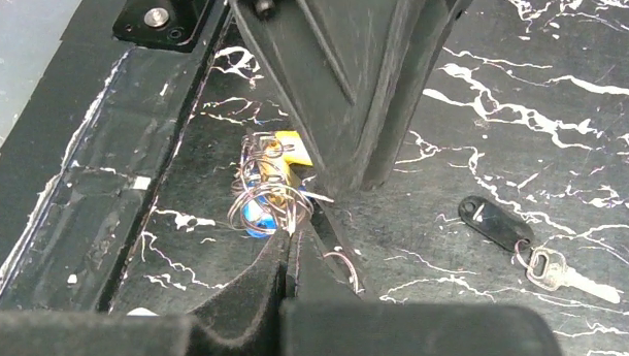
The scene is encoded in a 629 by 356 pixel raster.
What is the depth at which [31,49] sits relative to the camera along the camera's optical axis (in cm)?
36.4

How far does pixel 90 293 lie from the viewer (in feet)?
0.90

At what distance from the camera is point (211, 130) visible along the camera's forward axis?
321 millimetres

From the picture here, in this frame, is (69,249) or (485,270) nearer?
(485,270)

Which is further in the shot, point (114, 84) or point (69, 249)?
point (114, 84)

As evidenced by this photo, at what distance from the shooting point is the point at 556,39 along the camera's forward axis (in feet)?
1.12

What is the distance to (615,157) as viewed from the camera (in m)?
0.30

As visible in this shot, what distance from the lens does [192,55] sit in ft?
1.17

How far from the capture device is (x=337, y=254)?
0.28m

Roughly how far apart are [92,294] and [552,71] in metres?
0.35

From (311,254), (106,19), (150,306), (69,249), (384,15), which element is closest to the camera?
(311,254)

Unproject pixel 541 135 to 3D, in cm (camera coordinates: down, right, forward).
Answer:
(-2.9, 15.7, 30.7)

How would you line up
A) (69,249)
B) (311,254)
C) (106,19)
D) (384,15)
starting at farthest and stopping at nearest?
1. (106,19)
2. (69,249)
3. (384,15)
4. (311,254)

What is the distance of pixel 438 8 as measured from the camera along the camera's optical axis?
0.17m

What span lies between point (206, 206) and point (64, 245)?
0.314ft

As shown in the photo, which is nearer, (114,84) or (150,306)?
(150,306)

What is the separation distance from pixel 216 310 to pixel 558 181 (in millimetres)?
276

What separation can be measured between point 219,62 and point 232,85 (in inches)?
1.00

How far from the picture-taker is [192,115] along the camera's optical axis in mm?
327

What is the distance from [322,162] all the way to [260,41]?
0.05m

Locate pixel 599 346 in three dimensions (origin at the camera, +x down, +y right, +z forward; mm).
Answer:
(94, 160, 246)

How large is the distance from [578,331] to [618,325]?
0.02 m

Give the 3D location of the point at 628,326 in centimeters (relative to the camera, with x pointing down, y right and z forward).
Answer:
(8.4, 17.9, 25.0)
